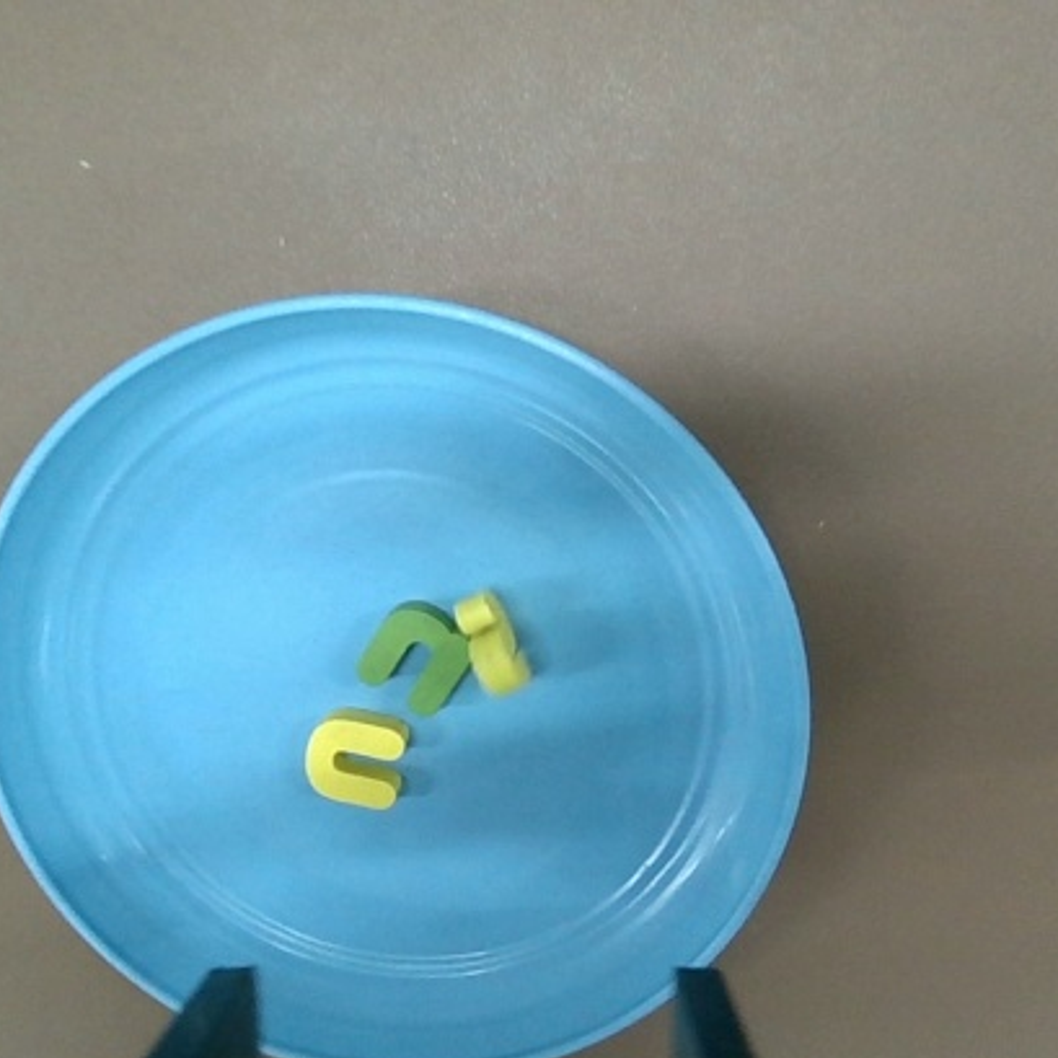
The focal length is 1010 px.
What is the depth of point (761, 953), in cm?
27.6
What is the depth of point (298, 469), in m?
0.233
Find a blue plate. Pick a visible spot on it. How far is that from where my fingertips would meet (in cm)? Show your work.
Where the fingertips would meet: pixel (465, 1011), depth ≈ 16.4 cm
Blue plate: pixel (81, 490), depth ≈ 22.7 cm
Forward = object depth - fingertip depth = 22.7 - 16.4 = 6.3 cm
Right of the fingertips ≈ -9.1 cm
Down from the fingertips ≈ -9.5 cm
Straight-line distance = √(forward² + right² + down²) = √(6.3² + (-9.1)² + (-9.5)²) = 14.6 cm
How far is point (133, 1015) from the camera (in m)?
0.291
